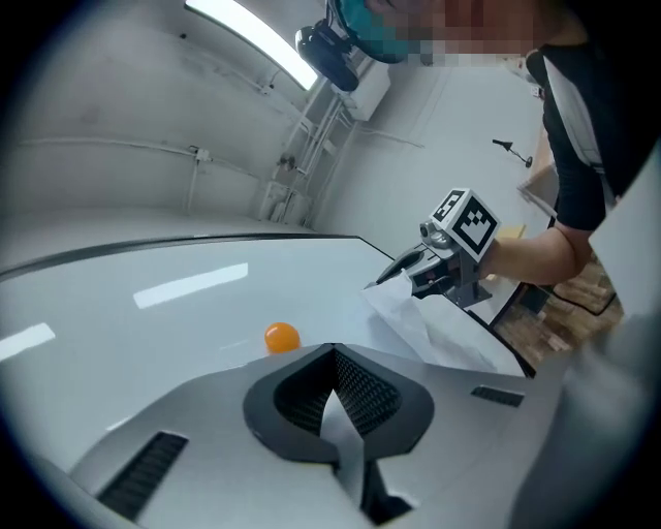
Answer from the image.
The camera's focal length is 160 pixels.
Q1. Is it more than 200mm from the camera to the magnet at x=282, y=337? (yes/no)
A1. No.

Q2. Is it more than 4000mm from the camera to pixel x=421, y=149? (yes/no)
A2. No.

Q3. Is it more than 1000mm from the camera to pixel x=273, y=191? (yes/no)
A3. Yes.

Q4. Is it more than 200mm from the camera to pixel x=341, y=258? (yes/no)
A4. Yes.

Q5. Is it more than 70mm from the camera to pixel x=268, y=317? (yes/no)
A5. Yes.

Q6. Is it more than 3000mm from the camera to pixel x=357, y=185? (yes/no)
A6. No.

